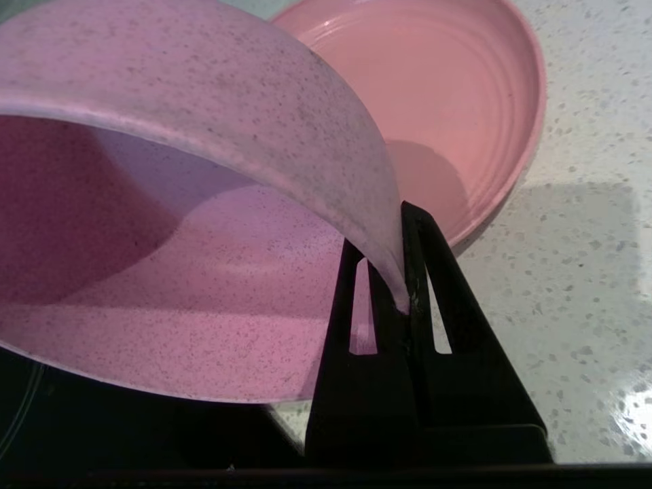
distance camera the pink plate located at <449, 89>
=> 0.248 m.
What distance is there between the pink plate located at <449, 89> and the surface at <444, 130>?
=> 0.027 m.
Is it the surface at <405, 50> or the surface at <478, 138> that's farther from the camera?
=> The surface at <405, 50>.
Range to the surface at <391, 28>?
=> 0.283 m.
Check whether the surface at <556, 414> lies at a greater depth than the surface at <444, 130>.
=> No.
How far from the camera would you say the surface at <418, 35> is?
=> 0.271 m.
